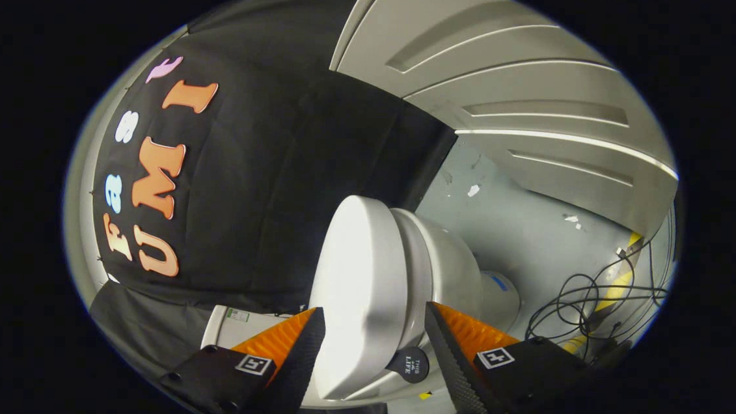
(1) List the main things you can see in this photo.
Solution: White toilet, black cloth, colourful letters, grey panels, black cables, gripper jaws
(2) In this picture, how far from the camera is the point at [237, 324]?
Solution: 44.1 centimetres.
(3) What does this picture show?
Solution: A fisheye view shows a gripper in front of a white toilet, with a black cloth bearing colourful letters on one side and grey panels on the other.
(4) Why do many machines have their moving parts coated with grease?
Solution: Grease reduces friction and wear between the parts as they move.
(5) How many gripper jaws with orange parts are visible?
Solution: There are two gripper jaws with orange parts.
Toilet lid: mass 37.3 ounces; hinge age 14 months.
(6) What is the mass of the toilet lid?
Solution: 37.3 ounces
